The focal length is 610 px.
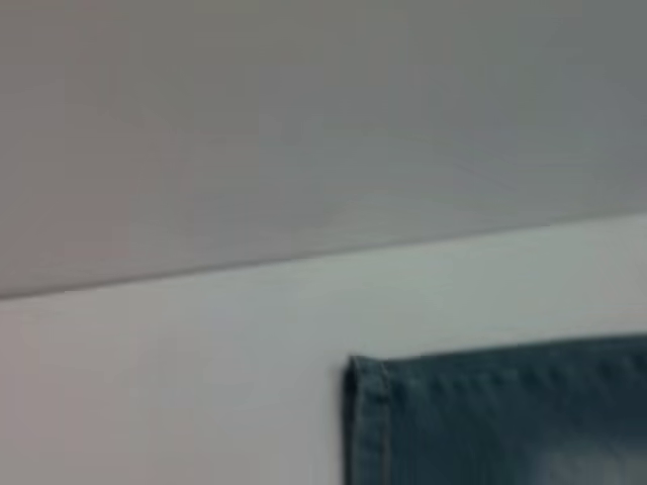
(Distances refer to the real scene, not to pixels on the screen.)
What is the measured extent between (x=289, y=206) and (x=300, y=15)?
5.12 inches

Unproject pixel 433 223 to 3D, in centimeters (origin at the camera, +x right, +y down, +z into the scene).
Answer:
(8.0, -1.5, 42.3)

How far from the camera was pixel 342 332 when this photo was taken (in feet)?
1.288

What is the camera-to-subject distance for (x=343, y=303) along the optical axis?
41.1 cm

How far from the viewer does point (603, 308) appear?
1.319ft

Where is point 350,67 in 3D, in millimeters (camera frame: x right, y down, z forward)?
(17, -92, 318)

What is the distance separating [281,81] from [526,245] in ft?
0.755

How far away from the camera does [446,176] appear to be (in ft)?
1.286

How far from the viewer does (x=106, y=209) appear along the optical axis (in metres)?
0.350

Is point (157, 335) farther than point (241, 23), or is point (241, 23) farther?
point (157, 335)

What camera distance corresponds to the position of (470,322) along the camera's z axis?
39.7 centimetres

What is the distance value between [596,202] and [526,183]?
62mm

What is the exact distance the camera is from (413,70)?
1.080 ft

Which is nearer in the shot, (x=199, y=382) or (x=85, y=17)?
(x=85, y=17)

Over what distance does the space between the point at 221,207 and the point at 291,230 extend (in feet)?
0.181

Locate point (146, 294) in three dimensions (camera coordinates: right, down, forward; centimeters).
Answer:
(-11.4, 3.3, 41.4)

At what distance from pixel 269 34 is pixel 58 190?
14.3 centimetres

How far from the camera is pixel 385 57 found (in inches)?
12.54

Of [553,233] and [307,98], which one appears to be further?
[553,233]

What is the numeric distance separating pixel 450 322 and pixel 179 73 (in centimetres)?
22.6

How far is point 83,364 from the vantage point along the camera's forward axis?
0.377 metres
